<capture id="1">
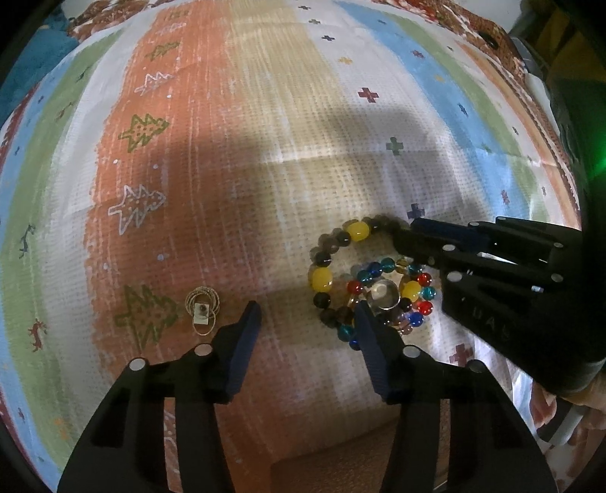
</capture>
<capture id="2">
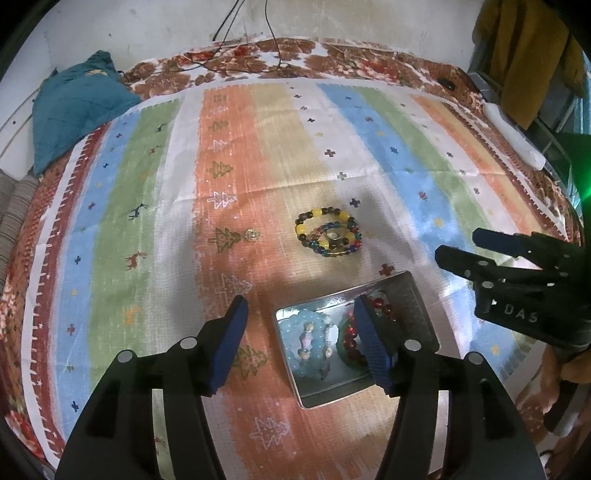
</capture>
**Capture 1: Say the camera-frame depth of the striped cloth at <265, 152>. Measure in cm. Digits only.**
14.0

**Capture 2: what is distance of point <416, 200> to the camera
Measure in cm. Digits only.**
34.2

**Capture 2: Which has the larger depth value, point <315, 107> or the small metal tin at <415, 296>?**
point <315, 107>

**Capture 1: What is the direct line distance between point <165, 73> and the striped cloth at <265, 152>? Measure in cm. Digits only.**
14.7

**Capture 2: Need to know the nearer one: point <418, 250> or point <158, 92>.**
point <418, 250>

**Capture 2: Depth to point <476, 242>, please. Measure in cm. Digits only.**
16.8

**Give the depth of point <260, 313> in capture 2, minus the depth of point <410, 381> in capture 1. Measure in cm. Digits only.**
17.6

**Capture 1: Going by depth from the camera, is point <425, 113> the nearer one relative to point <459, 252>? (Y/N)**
N

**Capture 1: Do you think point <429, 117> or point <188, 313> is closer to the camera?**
point <188, 313>

